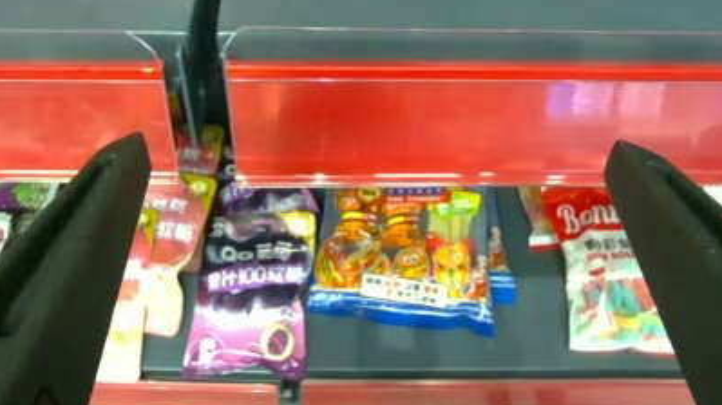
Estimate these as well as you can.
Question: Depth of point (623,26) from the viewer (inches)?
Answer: 6.8

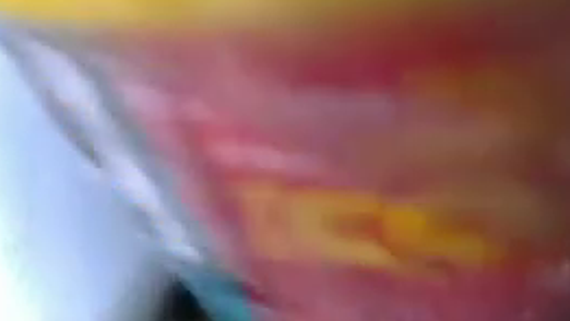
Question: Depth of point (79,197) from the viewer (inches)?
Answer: 10.5

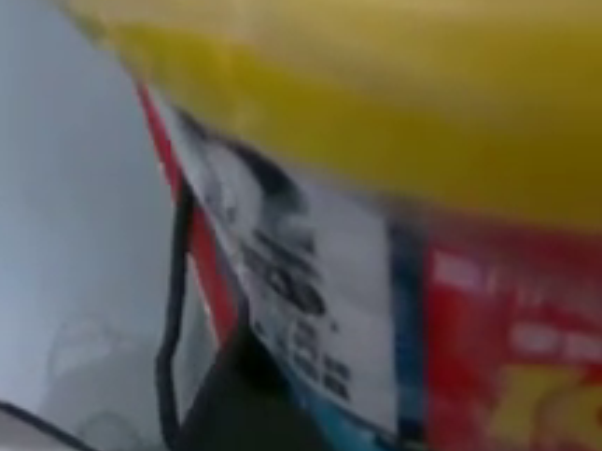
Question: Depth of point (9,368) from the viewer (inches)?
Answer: 46.0

